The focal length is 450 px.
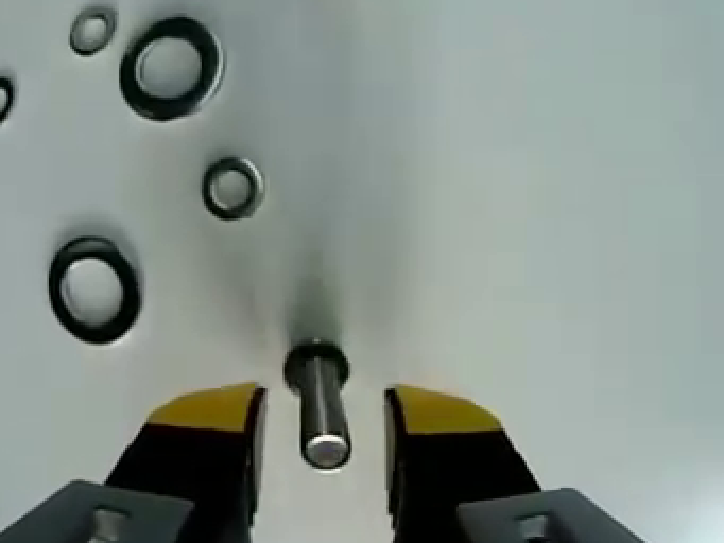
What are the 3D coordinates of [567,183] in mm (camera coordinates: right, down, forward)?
(72, -28, 143)

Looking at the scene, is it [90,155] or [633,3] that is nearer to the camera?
[90,155]

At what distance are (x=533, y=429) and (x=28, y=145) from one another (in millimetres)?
204

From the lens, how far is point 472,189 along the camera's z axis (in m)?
0.139

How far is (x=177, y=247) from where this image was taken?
0.129 metres

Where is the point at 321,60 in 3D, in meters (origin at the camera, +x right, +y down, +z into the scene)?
(-0.012, -0.066, 0.130)

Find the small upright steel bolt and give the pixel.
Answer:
(315, 414)

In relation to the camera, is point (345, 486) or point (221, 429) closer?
point (221, 429)

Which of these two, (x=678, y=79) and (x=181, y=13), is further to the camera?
(x=678, y=79)

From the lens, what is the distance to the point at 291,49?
128 millimetres

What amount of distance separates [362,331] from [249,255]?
0.041 metres

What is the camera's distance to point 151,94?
0.123 metres

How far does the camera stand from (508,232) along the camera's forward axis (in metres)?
0.142

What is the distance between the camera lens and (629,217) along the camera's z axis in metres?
0.148

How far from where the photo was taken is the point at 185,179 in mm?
127

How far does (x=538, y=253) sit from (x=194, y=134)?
11.8cm

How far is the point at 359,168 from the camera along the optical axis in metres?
0.134

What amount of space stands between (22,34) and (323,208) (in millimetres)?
132
